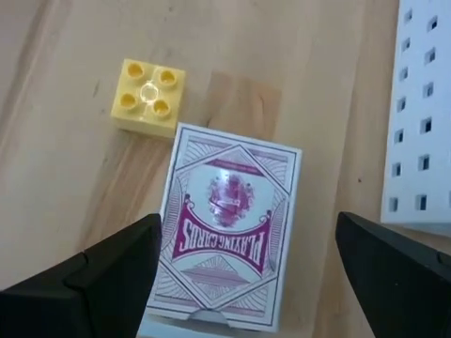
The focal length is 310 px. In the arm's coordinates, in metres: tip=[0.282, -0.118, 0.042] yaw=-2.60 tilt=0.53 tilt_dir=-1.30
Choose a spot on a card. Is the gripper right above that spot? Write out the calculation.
Card: at (232, 221)
Going straight down, the gripper lands at: (234, 224)
Error right in the image ≈ -0.001 m
Error up in the image ≈ 0.002 m
Image right, in the arm's axes = (cos(yaw), sin(yaw)) = (cos(-2.60), sin(-2.60)) = (-0.857, -0.516)
Image up, in the arm's axes = (-sin(yaw), cos(yaw)) = (0.516, -0.857)
Move = error right · image right + error up · image up = -0.001 · (-0.857, -0.516) + 0.002 · (0.516, -0.857) = (0.002, -0.001) m
New position = tip + move = (0.282, -0.118) + (0.002, -0.001) = (0.284, -0.119) m
Distance to move = √(0.002² + (-0.001)²) = 0.002 m
Lined up (within 0.02 m)? 0.002 < 0.02, so yes
